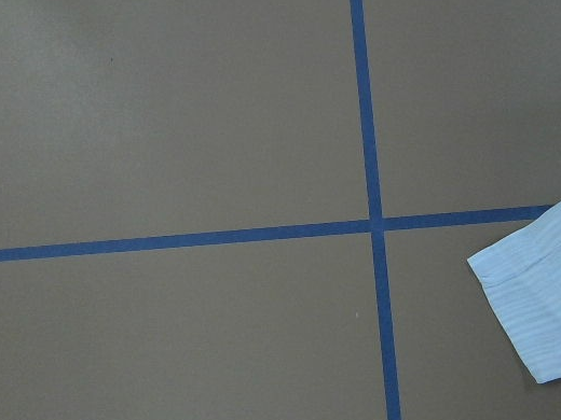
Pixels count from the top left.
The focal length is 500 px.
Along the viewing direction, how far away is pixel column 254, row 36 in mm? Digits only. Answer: 418
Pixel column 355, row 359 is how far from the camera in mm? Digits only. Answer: 371
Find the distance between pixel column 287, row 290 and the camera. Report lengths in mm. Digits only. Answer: 386
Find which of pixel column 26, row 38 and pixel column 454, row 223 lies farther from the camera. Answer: pixel column 26, row 38
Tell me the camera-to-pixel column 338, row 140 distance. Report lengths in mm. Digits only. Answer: 396
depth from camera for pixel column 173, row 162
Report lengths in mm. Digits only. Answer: 414
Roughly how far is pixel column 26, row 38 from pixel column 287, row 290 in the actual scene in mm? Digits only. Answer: 317
